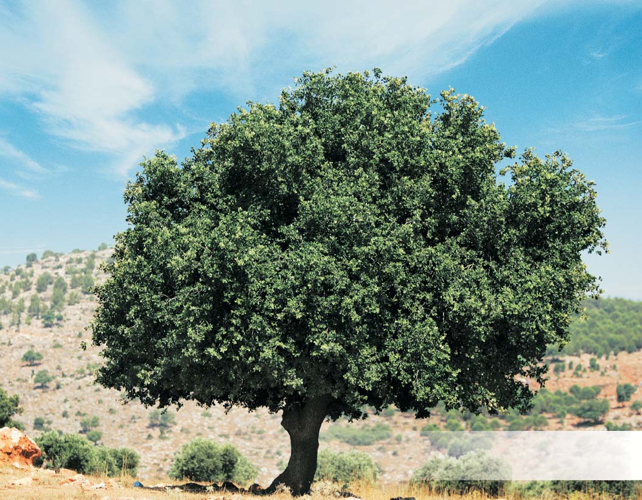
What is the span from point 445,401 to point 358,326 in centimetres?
449

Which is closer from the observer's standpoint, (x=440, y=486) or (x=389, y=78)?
(x=389, y=78)

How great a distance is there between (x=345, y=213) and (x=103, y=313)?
1067 centimetres

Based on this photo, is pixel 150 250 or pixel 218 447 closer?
pixel 150 250

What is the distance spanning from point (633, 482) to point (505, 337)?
12.3 m

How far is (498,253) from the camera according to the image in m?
21.1

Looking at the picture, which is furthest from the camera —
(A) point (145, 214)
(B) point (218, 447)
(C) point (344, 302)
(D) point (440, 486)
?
(B) point (218, 447)

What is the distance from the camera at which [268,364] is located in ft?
63.1

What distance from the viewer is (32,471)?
2327 cm

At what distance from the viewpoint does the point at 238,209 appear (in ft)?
70.1

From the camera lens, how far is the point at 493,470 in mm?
32719

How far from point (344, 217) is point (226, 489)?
1253 centimetres

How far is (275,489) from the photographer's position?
78.6ft

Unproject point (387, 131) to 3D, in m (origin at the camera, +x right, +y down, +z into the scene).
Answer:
(2.50, -4.41, 21.94)

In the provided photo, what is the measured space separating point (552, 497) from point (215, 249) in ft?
62.7

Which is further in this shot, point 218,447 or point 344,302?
point 218,447

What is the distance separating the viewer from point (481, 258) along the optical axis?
2116cm

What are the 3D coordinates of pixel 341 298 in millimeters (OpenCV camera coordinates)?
(665, 1564, 18859)

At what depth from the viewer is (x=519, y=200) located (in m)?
21.0

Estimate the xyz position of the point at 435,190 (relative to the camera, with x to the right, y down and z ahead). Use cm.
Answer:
(435, -227, 2230)

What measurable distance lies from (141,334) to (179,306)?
2150 millimetres

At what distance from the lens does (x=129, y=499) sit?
687 inches

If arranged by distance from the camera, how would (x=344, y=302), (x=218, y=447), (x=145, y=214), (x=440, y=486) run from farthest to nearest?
1. (x=218, y=447)
2. (x=440, y=486)
3. (x=145, y=214)
4. (x=344, y=302)
